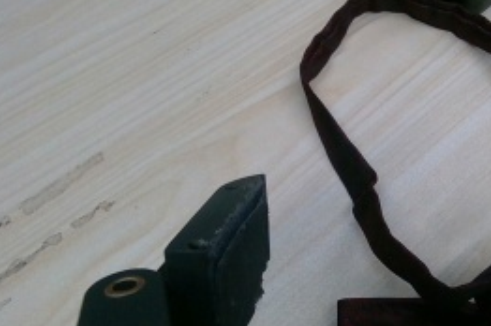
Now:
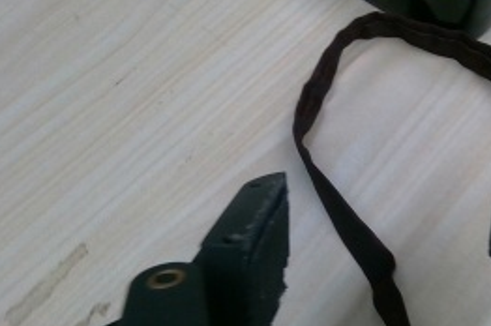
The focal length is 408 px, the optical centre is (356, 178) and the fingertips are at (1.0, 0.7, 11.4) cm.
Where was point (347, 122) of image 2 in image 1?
[350, 73]
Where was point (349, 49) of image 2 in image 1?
[359, 19]
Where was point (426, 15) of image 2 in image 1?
out of view
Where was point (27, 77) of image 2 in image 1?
[78, 24]
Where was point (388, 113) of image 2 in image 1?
[387, 68]
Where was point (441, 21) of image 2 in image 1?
out of view
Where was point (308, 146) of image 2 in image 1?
[313, 87]
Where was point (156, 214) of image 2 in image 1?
[170, 133]
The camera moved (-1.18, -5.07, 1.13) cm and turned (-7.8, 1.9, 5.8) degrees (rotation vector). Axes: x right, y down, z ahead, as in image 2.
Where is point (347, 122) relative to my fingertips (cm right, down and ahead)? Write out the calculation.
Same point in image 1: (350, 73)
Lens distortion: small
Without the rotation = (350, 73) rotated by (7.8, -1.9, -5.8) degrees = (322, 13)
Disparity in y = 13 - 122 = -109 px
Pixels from centre = 13 - 178 = -165 px
Depth = (focal length · move down - pixels from centre · move ahead) / disparity = (408 · (-5.07) - (-165) · 1.13) / (-109) = (-2068.56 - (-186.45)) / (-109) = -1882.11 / (-109) = 17.3 cm
Right of the camera = (x - centre x) · depth / focal length = (347 - 356) · 17.3 / 408 = -0.4 cm
Down from the camera = (y - centre y) · depth / focal length = (122 - 178) · 17.3 / 408 = -2.4 cm
Offset = (right, down, depth) - fingertips = (-0.4, -2.4, 17.3) - (1.0, 0.7, 11.4) = (-1.4, -3.1, 5.9) cm
Between the fingers? no
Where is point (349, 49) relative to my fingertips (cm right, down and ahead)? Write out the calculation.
Same point in image 1: (359, 19)
Lens distortion: small
Without the rotation = (359, 19) rotated by (7.8, -1.9, -5.8) degrees = (325, -48)
Disparity in y = -48 - 49 = -97 px
Pixels from centre = -48 - 178 = -226 px
Depth = (focal length · move down - pixels from centre · move ahead) / disparity = (408 · (-5.07) - (-226) · 1.13) / (-97) = (-2068.56 - (-255.38)) / (-97) = -1813.18 / (-97) = 18.7 cm
Right of the camera = (x - centre x) · depth / focal length = (349 - 356) · 18.7 / 408 = -0.3 cm
Down from the camera = (y - centre y) · depth / focal length = (49 - 178) · 18.7 / 408 = -5.9 cm
Offset = (right, down, depth) - fingertips = (-0.3, -5.9, 18.7) - (1.0, 0.7, 11.4) = (-1.3, -6.6, 7.3) cm
Between the fingers? no
